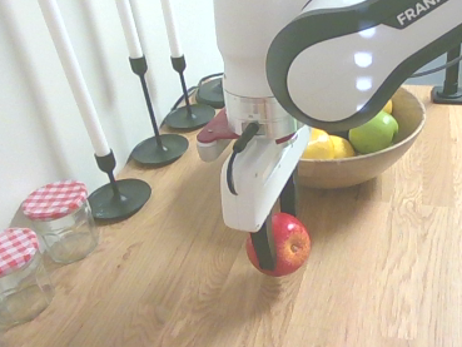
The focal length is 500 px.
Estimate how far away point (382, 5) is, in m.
0.350
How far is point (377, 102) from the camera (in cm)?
37.6
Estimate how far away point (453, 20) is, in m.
0.349
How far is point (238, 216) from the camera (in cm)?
48.1
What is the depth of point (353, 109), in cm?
37.6
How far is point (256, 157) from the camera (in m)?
0.476
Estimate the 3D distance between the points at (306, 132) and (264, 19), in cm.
21.0
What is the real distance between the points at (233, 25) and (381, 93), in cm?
16.1
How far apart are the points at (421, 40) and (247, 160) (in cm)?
20.4
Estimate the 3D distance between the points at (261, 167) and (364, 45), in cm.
18.0
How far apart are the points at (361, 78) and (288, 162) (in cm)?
22.5
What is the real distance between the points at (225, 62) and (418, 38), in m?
0.206
